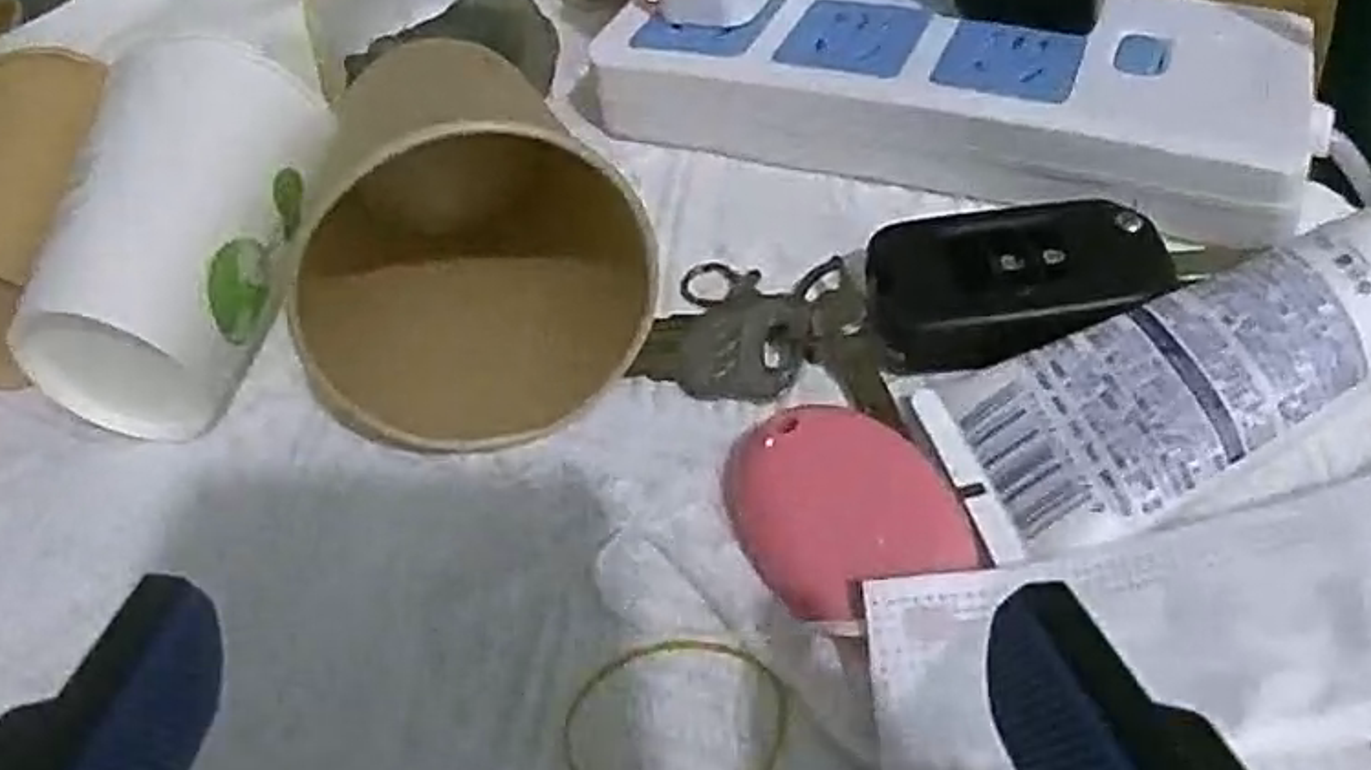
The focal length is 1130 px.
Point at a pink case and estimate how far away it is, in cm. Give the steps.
Pixel: (830, 498)
Edges: (743, 549), (934, 466)
Apparent span = √((934 - 743)² + (549 - 466)²) = 208 px
Actual span ≈ 3.8 cm
Depth = focal length × actual span / apparent span = 1130 × 3.8 / 208 = 20.6 cm
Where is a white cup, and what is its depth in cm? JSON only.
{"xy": [169, 258], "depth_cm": 24.4}
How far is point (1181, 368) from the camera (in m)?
0.189
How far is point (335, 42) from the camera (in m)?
0.314
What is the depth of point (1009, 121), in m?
0.244
